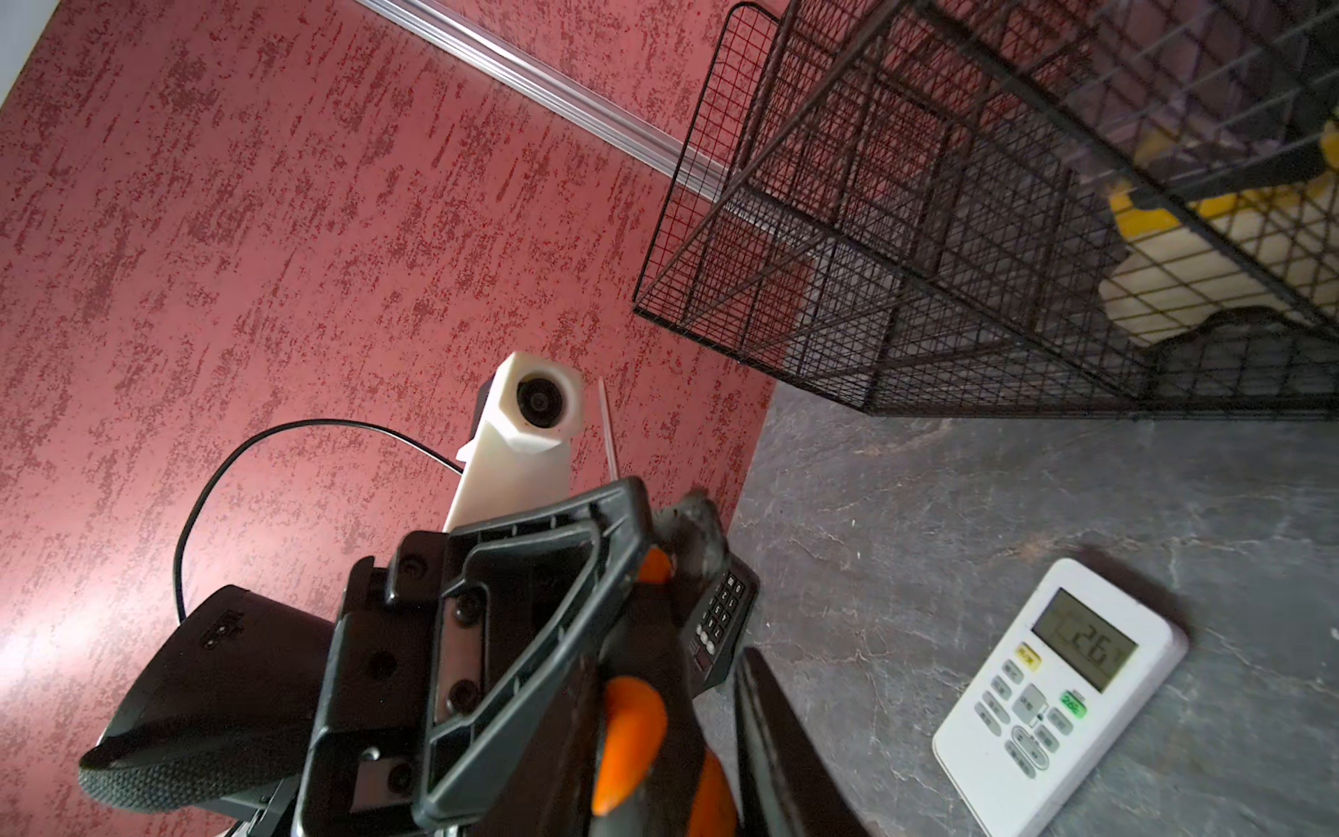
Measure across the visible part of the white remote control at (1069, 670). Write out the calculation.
Real size ≈ 12.8 cm
Edges: (965, 800), (1129, 596)
Apparent size = √((1129 − 965)² + (800 − 596)²) = 262 px
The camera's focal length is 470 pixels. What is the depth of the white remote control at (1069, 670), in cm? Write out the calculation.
Depth = focal length × real size ÷ apparent size = 470 × 12.8 ÷ 262 = 23.0 cm
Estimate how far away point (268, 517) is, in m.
0.560
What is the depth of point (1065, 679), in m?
0.225
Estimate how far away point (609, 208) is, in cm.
67.2
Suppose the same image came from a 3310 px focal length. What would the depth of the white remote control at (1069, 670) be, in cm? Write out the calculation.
Depth = focal length × real size ÷ apparent size = 3310 × 12.8 ÷ 262 = 161.7 cm
